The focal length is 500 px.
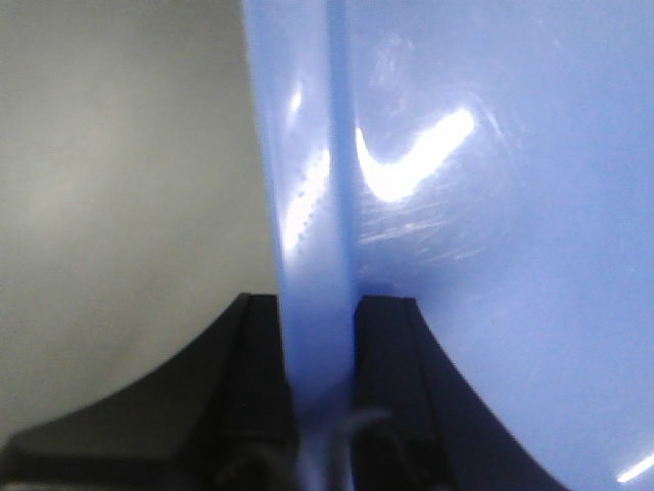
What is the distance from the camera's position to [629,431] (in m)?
0.150

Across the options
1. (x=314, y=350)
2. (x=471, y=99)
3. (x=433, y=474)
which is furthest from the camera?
(x=471, y=99)

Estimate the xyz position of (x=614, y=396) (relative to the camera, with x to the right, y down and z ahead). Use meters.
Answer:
(0.087, 0.050, 0.147)

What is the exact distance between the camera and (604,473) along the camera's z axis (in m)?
0.152

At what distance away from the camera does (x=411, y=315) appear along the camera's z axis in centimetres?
10.2

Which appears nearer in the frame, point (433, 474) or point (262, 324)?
point (433, 474)

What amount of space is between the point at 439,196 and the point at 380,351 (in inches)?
2.12

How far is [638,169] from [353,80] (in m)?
0.080

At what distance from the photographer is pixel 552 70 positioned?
0.407ft

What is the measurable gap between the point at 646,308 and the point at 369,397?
107 millimetres

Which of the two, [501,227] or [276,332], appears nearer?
[276,332]

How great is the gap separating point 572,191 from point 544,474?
0.281ft

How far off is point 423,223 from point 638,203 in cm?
6.0

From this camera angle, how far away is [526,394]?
0.146 m

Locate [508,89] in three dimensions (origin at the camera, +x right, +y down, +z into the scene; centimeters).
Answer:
(4.7, -3.2, 12.4)

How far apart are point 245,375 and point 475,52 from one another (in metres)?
0.093

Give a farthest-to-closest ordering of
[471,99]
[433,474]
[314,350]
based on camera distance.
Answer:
1. [471,99]
2. [314,350]
3. [433,474]

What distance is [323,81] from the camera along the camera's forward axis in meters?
0.084

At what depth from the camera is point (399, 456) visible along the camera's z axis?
0.224 feet

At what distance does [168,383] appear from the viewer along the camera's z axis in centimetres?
7.5

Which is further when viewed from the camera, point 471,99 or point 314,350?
point 471,99

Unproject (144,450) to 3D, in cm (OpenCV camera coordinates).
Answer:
(-1.8, 2.5, 5.5)

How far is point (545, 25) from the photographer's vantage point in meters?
0.125
